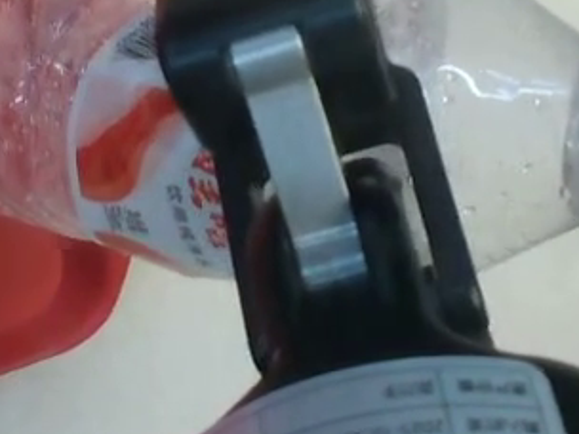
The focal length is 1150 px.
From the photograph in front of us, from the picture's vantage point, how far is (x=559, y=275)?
24.06 inches

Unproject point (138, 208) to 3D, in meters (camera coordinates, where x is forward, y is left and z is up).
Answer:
(0.255, 0.034, 0.002)

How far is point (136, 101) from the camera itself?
24.3 centimetres

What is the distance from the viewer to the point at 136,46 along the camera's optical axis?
244mm

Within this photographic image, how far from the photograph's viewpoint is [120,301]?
1.387 ft

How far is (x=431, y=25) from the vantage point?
22.2 cm

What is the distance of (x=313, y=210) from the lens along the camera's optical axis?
0.160 meters

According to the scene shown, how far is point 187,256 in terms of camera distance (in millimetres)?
259

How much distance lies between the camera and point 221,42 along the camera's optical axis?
6.40 inches

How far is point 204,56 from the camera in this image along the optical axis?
6.43 inches

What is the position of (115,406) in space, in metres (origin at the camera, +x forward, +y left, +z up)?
(0.434, 0.066, -0.072)

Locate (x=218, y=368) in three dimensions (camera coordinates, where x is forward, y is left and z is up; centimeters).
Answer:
(45.2, 2.8, -5.9)
